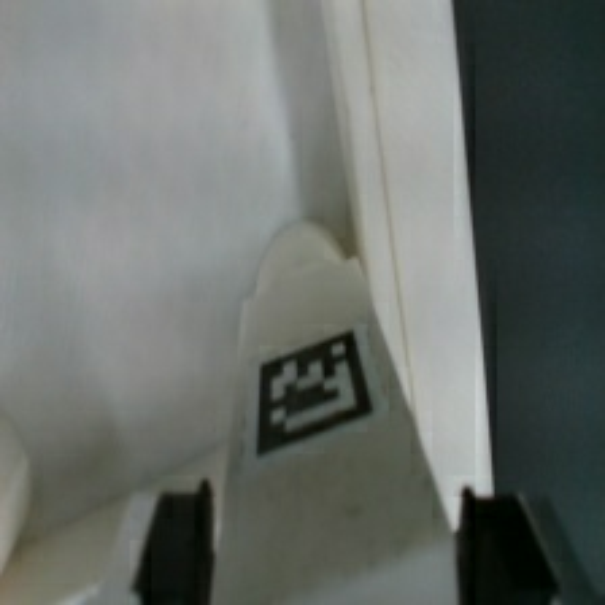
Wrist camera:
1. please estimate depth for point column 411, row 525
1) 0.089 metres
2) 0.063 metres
2
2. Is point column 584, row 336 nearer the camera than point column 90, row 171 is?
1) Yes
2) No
2
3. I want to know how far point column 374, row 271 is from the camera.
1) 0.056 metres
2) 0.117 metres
2
